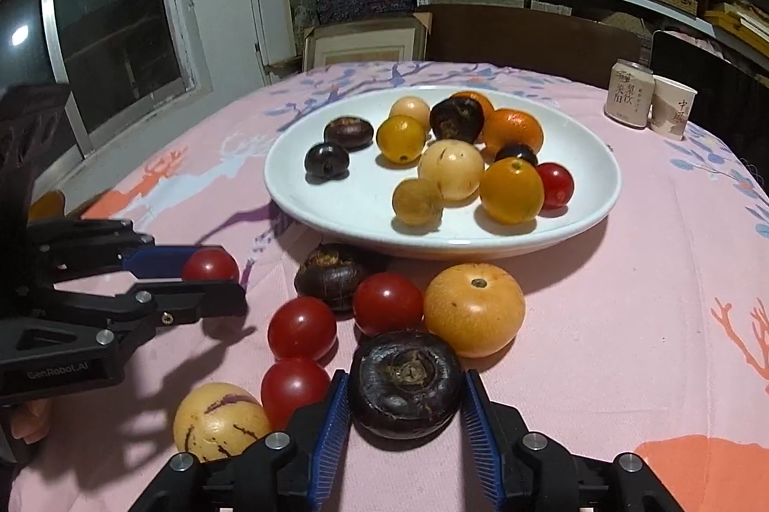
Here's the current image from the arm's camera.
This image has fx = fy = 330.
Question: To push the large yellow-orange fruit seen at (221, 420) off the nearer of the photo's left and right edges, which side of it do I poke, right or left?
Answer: right

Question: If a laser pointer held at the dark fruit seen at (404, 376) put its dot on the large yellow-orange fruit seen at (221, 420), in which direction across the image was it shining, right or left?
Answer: left

